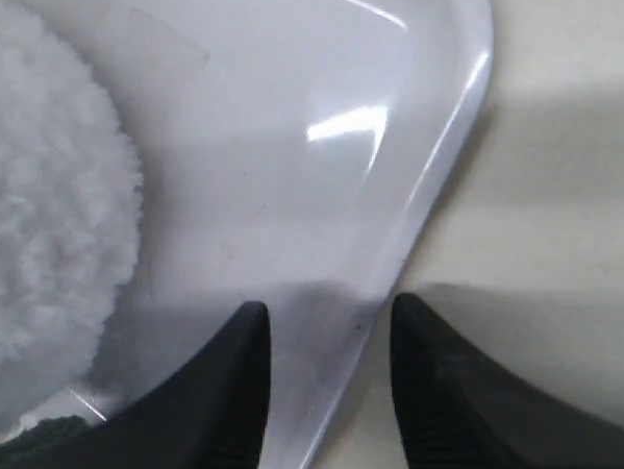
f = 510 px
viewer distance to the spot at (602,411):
4.8 inches
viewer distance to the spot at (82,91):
5.5 inches
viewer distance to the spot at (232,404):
3.1 inches
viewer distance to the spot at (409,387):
4.0 inches
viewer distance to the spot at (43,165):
4.9 inches
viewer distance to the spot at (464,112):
4.8 inches
